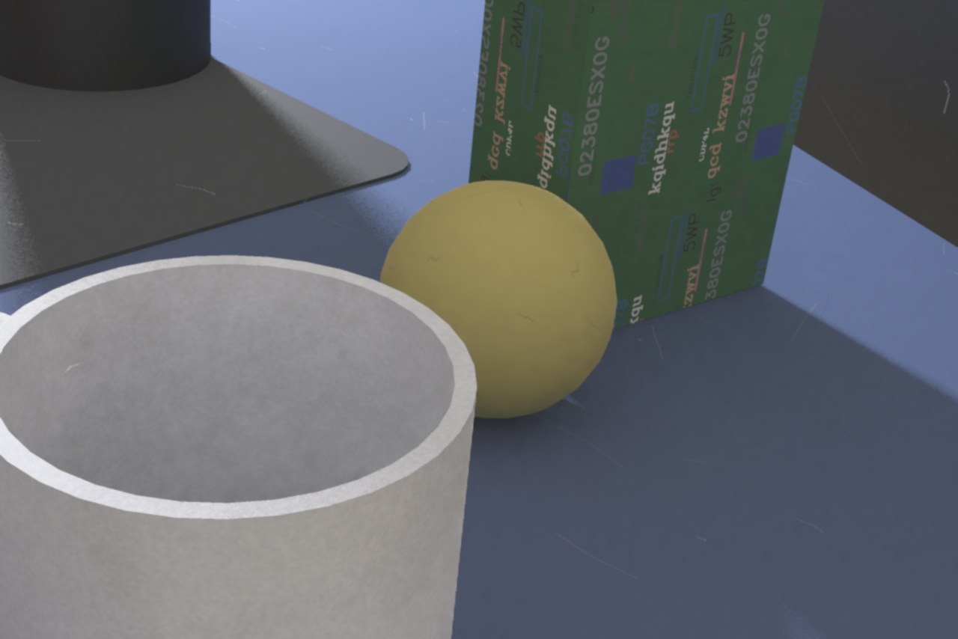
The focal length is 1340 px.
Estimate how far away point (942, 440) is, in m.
0.336
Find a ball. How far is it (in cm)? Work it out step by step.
Position in the image: (510, 289)
Edge pixels: (443, 193), (578, 386)
Size in pixels = sqrt((578 - 443)**2 + (386 - 193)**2) = 236 px
Real size ~ 5.4 cm
Distance = focal length * real size / size in pixels = 1340 * 5.4 / 236 = 30.7 cm
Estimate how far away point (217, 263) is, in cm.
20.7
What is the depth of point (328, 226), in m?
0.413
